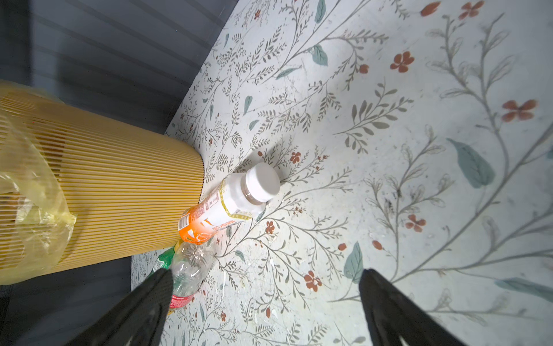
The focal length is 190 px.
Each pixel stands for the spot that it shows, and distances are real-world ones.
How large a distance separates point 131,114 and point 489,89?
0.677 m

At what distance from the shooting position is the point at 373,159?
0.172 meters

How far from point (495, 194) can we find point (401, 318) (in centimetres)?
11.4

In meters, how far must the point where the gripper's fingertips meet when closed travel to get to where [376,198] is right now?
0.123

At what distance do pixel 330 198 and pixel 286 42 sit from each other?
20.8 cm

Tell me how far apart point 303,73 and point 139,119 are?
529 millimetres

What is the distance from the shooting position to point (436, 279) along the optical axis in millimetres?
134

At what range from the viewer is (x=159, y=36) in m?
0.413

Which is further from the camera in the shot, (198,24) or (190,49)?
(190,49)

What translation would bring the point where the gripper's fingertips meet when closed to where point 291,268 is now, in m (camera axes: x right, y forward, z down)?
(0.029, 0.125, 0.055)

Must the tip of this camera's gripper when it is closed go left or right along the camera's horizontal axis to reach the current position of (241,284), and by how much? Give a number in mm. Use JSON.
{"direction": "left", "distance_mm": 35}

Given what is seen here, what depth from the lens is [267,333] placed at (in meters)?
0.233

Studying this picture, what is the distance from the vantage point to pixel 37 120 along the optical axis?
0.777 ft

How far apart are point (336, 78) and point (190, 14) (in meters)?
0.365

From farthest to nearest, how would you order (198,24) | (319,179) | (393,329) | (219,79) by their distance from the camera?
(198,24)
(219,79)
(319,179)
(393,329)

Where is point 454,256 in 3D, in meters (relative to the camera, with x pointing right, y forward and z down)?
(0.126, 0.130, 0.055)

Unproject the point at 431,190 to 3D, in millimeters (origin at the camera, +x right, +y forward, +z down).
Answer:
(121, 142, 15)

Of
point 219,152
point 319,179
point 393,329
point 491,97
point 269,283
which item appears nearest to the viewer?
point 393,329

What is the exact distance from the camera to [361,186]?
6.97 inches

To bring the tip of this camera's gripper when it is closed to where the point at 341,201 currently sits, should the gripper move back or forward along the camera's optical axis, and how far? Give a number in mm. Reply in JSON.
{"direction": "forward", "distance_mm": 94}

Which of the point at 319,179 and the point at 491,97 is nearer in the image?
the point at 491,97

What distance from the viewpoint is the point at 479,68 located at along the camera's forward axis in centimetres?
13.1

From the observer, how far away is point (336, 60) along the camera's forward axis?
209mm

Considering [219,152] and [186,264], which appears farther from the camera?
[219,152]

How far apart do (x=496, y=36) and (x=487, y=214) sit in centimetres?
10.9

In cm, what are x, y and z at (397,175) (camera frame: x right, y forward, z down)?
(10.7, 15.8, 0.5)

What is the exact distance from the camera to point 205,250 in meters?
0.328
